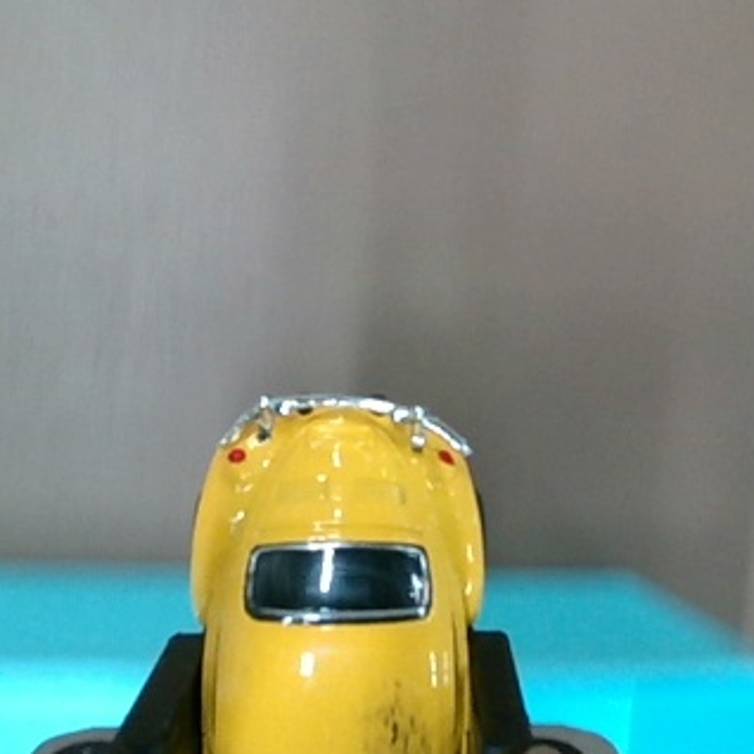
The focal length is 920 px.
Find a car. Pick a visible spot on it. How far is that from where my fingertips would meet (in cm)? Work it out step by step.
Where the fingertips would meet: pixel (336, 682), depth: about 16.4 cm
Car: pixel (335, 532), depth: about 12.6 cm
Ahead = object depth - fingertip depth = 12.6 - 16.4 = -3.8 cm
Right of the fingertips: about 0.2 cm
Down from the fingertips: about -3.5 cm
Straight-line distance = sqrt(ahead^2 + right^2 + down^2) = sqrt((-3.8)^2 + 0.2^2 + (-3.5)^2) = 5.2 cm
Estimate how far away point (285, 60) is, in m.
0.29
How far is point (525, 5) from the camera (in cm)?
30.3
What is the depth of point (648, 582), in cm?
32.4
